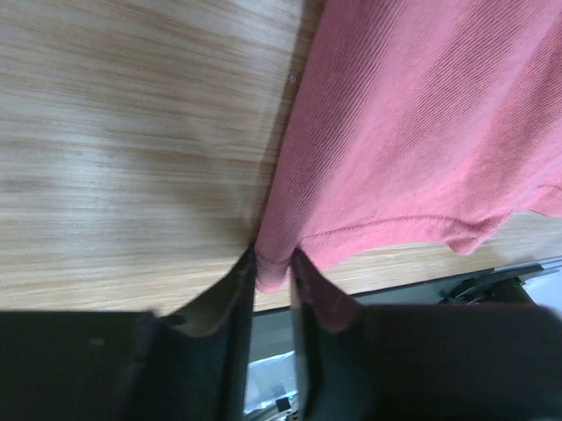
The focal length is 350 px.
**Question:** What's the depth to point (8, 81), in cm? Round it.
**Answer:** 6 centimeters

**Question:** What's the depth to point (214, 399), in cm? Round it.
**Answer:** 6 centimeters

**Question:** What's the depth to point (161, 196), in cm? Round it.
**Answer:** 10 centimeters

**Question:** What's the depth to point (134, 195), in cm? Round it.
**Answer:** 10 centimeters

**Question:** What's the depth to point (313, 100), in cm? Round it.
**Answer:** 9 centimeters

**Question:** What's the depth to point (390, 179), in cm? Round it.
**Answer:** 13 centimeters

